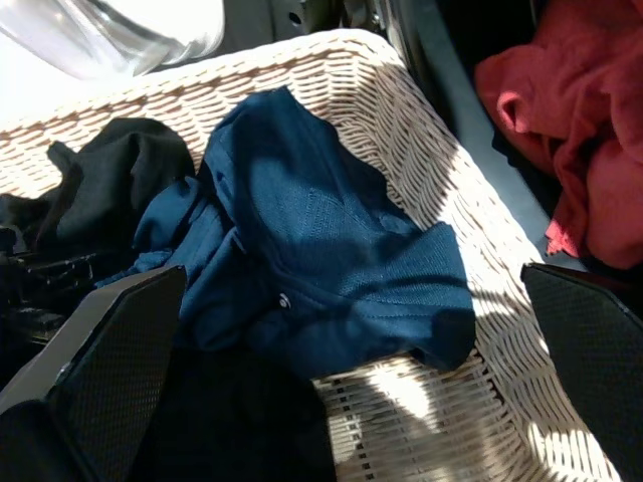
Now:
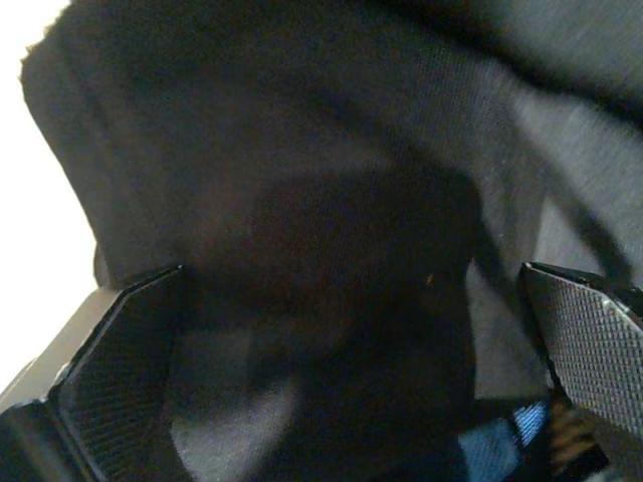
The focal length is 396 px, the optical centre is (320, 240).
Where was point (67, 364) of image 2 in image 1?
on the gripper
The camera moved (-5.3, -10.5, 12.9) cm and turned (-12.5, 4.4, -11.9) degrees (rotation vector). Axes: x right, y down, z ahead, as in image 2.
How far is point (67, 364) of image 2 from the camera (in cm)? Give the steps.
Match in image 1: it moves with the camera, so can't triangulate
Estimated depth: about 4.7 cm
